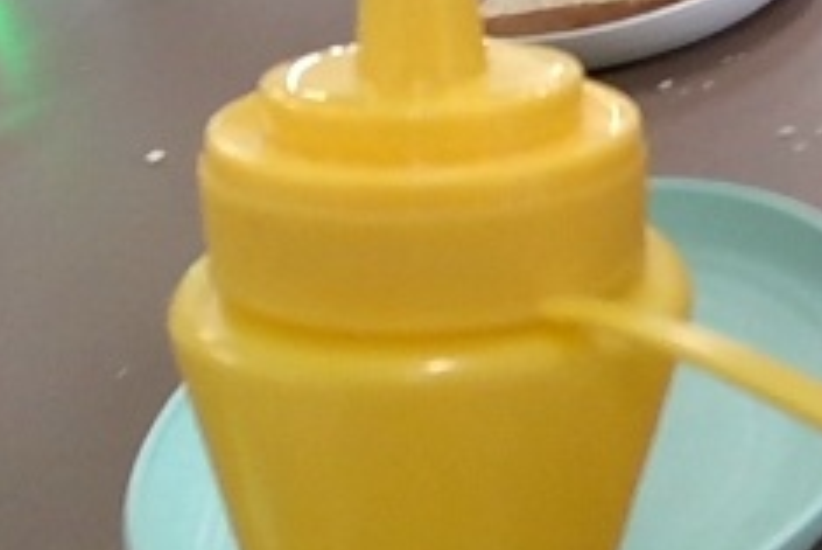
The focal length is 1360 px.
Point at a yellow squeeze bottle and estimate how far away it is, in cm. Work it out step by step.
Location: (424, 450)
Edges: (173, 319), (647, 443)
Span in the image = sqrt((647 - 173)^2 + (443 - 319)^2) = 490 px
True span: about 3.7 cm
Distance from the camera = focal length * true span / span in the image = 1360 * 3.7 / 490 = 10.3 cm
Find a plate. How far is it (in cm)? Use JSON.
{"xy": [743, 485], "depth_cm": 31.7}
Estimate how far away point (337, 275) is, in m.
0.094
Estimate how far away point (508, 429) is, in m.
0.096
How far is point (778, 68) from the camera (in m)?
0.540
